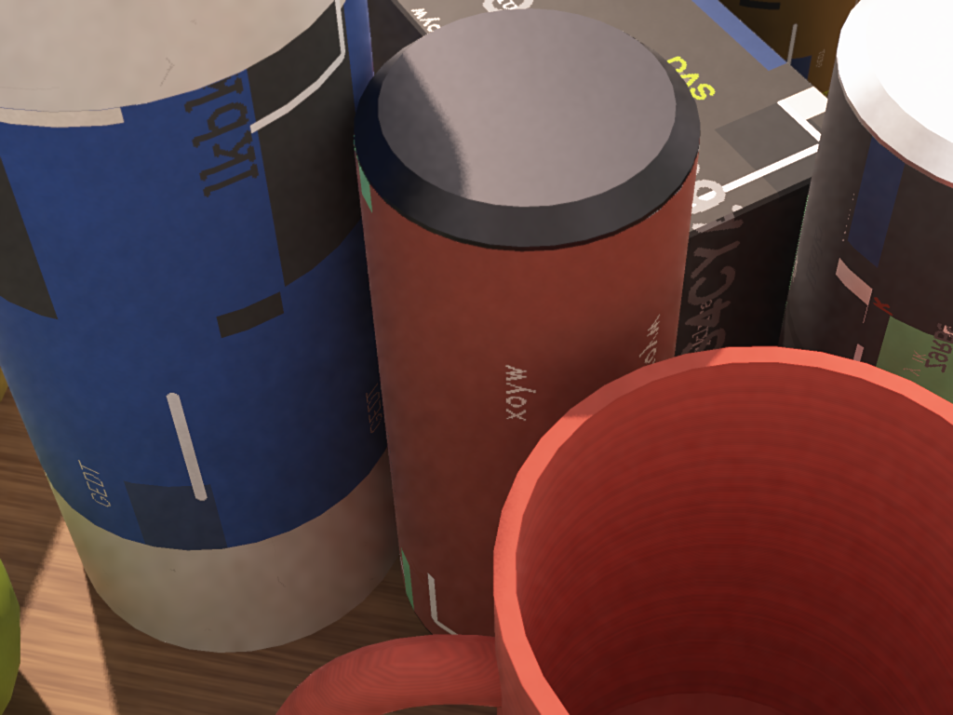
**What's the range from the camera to the can at (511, 263)?
(1) 22.0 cm (2) 14.8 cm (3) 10.0 cm (4) 6.7 cm**
(1)

**How far does point (427, 667) lie from the point of view of this shot?
(1) 21.4 cm (2) 15.2 cm**
(1)

**Can you tell how far point (106, 58) is from the camera?
(1) 20.2 cm (2) 36.5 cm (3) 118.9 cm (4) 65.9 cm**
(1)

**I'd like the distance from the camera to point (321, 155).
(1) 6.2 cm (2) 3.2 cm (3) 23.6 cm (4) 12.1 cm**
(3)

**How far is point (211, 622) beyond point (172, 147) as seen from the camera?
(1) 21.4 cm (2) 9.8 cm (3) 14.5 cm**
(2)

**Would you say point (31, 458) is behind point (265, 544), depth-wise, from the camera's view?
(1) No (2) Yes**
(2)

**how far apart point (321, 155) and the can at (511, 263)
(1) 9.6 cm (2) 2.3 cm (3) 6.0 cm (4) 3.7 cm**
(4)

